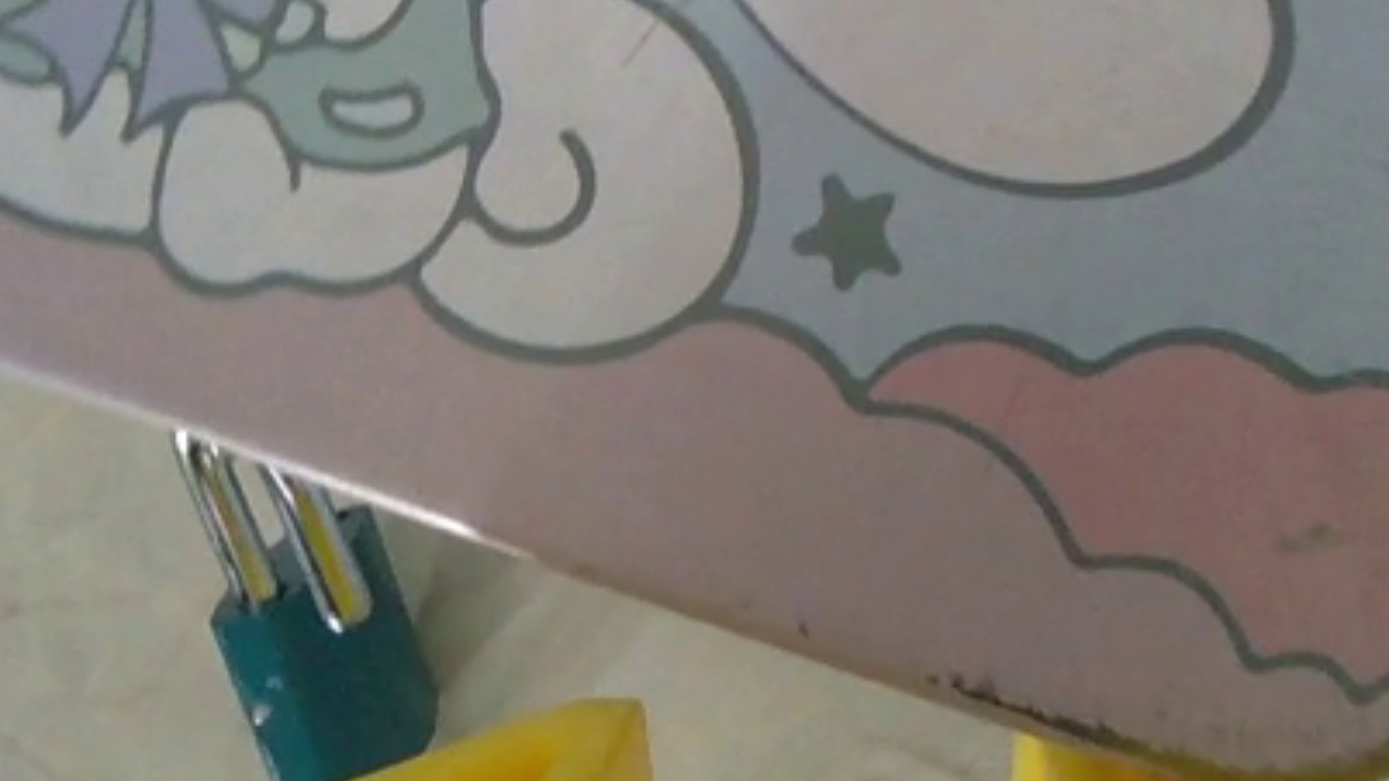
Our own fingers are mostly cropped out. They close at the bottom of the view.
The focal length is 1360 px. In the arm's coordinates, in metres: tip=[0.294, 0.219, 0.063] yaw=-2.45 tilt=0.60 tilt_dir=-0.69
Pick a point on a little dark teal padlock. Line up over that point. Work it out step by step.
Little dark teal padlock: at (312, 623)
Where the gripper would land: (887, 650)
Error right in the picture ≈ -0.056 m
Error up in the picture ≈ 0.004 m
Picture right, in the arm's axes = (cos(yaw), sin(yaw)) = (cos(-2.45), sin(-2.45)) = (-0.770, -0.638)
Picture up, in the arm's axes = (-sin(yaw), cos(yaw)) = (0.638, -0.770)
Move = error right × picture right + error up × picture up = -0.056 × (-0.770, -0.638) + 0.004 × (0.638, -0.770) = (0.046, 0.033) m
New position = tip + move = (0.294, 0.219) + (0.046, 0.033) = (0.340, 0.252) m
Distance to move = √(0.046² + 0.033²) = 0.057 m
Lined up to begin with (within 0.02 m)? 0.057 ≥ 0.02, so no
